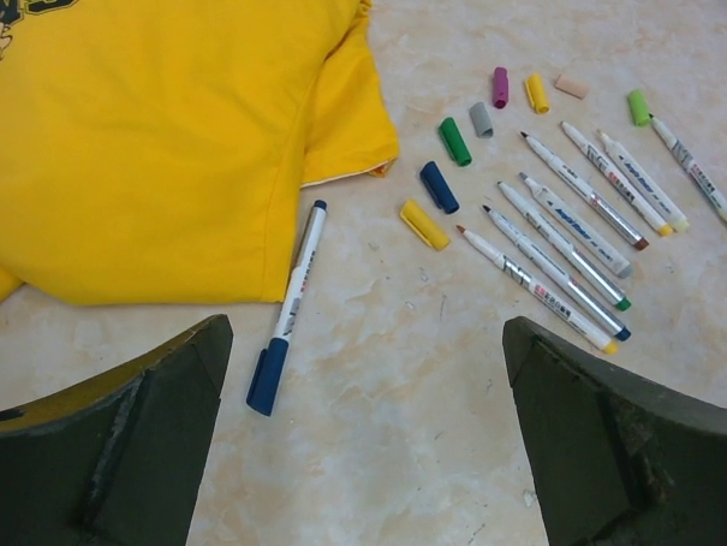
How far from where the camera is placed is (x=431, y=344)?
29.4 centimetres

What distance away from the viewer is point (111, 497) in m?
0.082

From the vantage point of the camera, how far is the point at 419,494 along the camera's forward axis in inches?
9.95

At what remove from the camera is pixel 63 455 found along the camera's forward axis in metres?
0.069

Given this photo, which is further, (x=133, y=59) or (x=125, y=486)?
(x=133, y=59)

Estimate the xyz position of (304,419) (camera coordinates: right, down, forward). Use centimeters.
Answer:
(-3.2, 8.0, 25.7)

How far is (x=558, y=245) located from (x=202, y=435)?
0.295 metres

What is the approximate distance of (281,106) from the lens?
0.308 meters

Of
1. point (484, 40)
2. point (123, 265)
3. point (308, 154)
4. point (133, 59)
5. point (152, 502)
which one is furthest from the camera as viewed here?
point (484, 40)

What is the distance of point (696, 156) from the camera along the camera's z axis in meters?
0.442

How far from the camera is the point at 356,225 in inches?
12.63

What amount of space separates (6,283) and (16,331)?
26 mm

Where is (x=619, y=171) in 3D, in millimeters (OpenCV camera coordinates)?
(217, -86, 392)

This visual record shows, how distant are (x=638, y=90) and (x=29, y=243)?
0.516m

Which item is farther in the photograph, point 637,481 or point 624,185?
point 624,185

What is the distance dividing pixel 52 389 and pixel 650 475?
0.262 meters

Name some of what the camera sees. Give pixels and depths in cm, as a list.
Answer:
- yellow T-shirt (155, 136): 26.0 cm
- tabletop (395, 461): 25.8 cm

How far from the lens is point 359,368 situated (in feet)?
0.908
